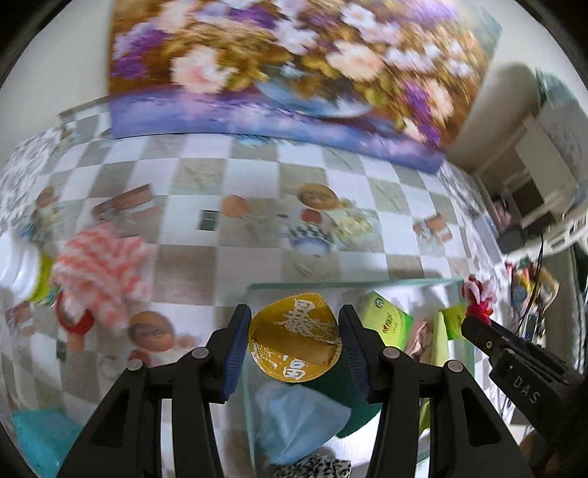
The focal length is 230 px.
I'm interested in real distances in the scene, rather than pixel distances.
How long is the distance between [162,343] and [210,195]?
0.559 feet

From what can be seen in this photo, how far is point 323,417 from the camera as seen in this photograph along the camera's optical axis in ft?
0.462

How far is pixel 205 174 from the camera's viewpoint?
0.254 metres

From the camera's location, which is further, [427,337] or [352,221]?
[352,221]

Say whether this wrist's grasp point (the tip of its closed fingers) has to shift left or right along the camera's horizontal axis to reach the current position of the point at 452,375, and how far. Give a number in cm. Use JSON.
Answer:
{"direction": "right", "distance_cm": 5.5}

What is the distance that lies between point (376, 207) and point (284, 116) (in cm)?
18.4

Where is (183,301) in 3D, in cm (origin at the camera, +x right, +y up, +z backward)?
(-10.6, -4.7, -19.7)

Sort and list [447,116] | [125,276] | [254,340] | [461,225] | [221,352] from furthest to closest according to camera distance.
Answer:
[461,225] > [447,116] > [125,276] > [254,340] > [221,352]

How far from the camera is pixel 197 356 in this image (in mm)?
71

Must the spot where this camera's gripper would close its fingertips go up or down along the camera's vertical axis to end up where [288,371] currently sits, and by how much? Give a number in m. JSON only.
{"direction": "down", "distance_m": 0.028}

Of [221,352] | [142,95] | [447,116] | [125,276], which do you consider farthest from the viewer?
[447,116]

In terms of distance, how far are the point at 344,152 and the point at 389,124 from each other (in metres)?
0.091

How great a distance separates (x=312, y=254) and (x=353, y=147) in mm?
203

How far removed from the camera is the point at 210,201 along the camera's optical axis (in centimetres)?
24.2

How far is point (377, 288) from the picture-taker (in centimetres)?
24.1

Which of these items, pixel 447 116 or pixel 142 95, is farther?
pixel 447 116

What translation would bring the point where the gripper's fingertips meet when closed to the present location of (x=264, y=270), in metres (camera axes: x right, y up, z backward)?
(-0.029, 0.017, -0.098)

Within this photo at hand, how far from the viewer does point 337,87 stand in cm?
24.6

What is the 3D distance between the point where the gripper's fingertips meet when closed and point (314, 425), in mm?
102

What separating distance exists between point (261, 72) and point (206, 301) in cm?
28.4

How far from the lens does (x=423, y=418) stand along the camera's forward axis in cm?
16.7

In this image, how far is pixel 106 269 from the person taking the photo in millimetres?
146

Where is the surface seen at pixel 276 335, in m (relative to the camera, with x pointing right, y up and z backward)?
(-0.008, -0.042, -0.109)

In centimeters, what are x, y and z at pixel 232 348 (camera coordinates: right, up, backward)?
(-2.3, -3.7, -7.9)

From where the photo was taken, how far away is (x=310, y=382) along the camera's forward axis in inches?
6.48

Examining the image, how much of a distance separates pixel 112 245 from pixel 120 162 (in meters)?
0.164

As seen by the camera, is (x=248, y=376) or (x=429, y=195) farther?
(x=429, y=195)
